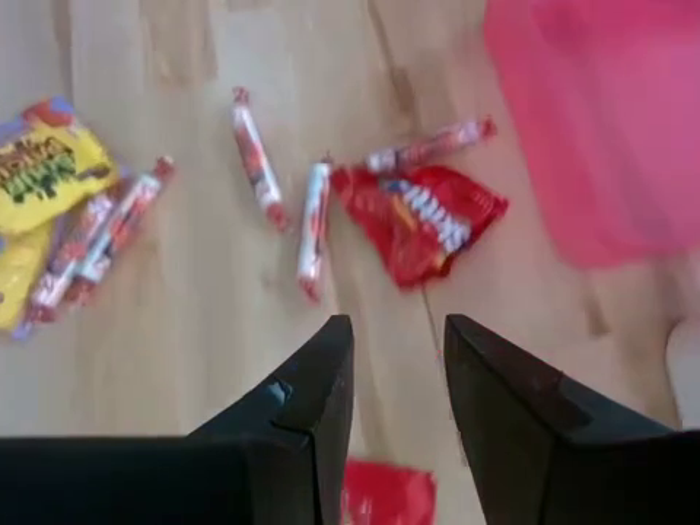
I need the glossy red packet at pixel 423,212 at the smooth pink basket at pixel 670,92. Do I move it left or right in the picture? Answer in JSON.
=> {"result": "right"}
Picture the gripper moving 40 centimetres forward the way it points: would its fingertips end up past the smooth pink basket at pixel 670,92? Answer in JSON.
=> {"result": true}
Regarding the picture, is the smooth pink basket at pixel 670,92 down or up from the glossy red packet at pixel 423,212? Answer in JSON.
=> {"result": "up"}
